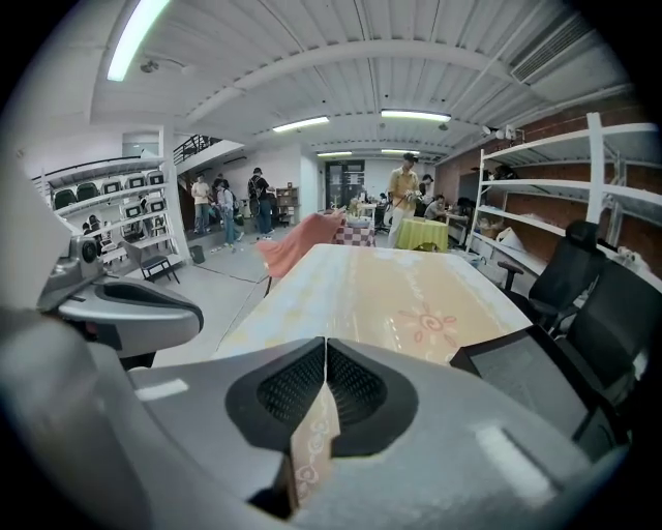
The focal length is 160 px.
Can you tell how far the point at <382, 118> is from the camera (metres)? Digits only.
2.69
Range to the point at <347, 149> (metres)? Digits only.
4.57
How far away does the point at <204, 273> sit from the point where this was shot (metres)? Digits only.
2.16
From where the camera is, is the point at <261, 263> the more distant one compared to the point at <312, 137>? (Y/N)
N
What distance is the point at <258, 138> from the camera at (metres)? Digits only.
3.47
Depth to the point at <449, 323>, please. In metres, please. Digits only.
0.23
